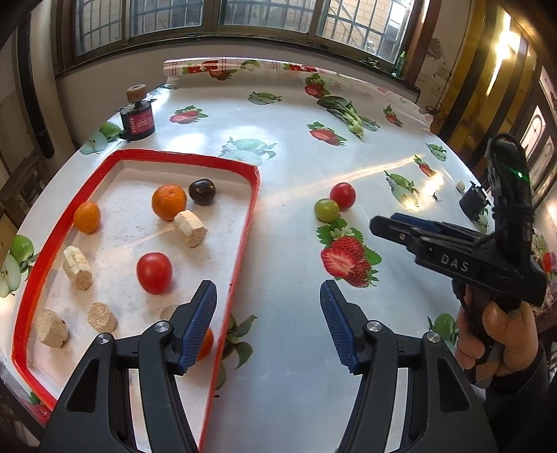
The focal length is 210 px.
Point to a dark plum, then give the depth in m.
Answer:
(202,191), 0.212 m

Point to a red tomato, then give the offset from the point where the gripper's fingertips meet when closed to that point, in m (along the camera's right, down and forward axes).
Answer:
(154, 273), offset (-0.087, -0.001, 0.016)

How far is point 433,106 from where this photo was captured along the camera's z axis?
97.8 centimetres

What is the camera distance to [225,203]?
0.230 m

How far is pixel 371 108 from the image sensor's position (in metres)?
0.528

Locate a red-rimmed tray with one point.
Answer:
[249,208]

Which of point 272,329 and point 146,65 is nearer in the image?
point 272,329

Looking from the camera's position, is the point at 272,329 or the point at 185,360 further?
the point at 272,329

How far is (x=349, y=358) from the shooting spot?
0.219 ft

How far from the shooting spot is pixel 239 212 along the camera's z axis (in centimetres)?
22.6

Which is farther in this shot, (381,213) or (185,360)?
(381,213)

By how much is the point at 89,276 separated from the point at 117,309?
43mm

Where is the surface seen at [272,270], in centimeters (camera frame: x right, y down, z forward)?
(0.4, 3.9, 19.4)

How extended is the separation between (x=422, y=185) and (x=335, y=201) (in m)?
0.251

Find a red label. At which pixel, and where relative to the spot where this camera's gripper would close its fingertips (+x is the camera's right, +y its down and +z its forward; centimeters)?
[136,118], offset (-21.1, -21.1, 13.5)

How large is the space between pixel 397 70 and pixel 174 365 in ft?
5.351

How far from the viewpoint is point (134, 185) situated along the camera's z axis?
0.228 metres

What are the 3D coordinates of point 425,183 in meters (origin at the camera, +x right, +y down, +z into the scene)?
(0.324, -0.093, 0.346)

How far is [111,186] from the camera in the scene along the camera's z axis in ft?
0.731

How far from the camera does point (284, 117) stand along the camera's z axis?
38.9 centimetres

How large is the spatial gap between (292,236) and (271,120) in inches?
10.38
